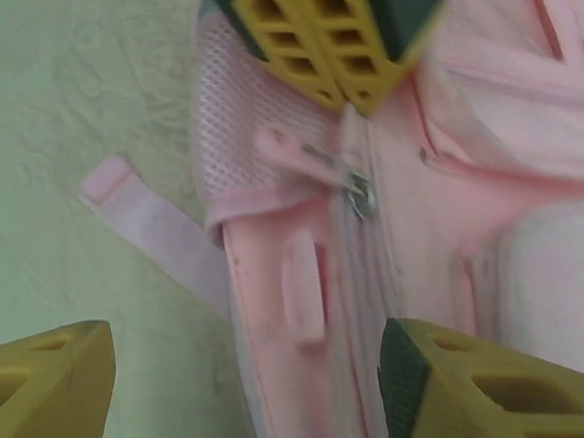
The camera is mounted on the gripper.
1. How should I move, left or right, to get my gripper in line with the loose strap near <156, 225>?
Confirmed: left.
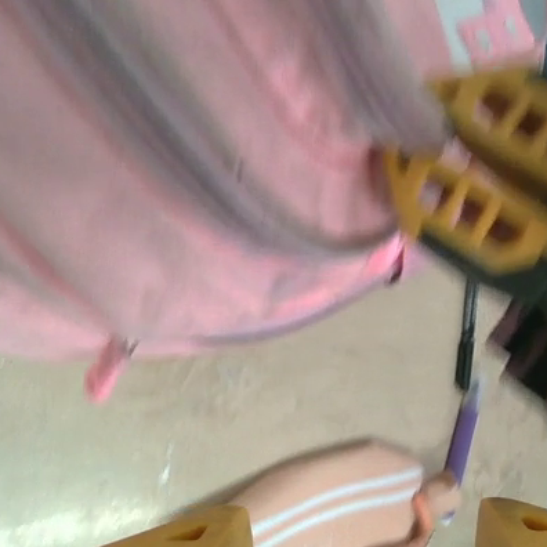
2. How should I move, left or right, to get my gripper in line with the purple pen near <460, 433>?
Confirmed: right.
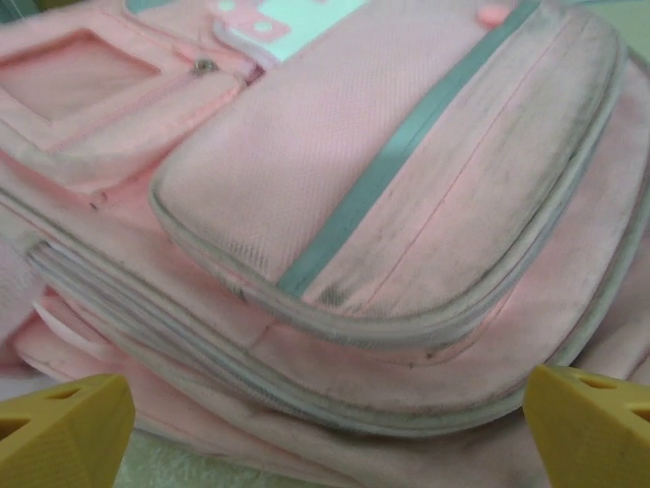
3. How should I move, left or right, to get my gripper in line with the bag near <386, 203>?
Confirmed: right.
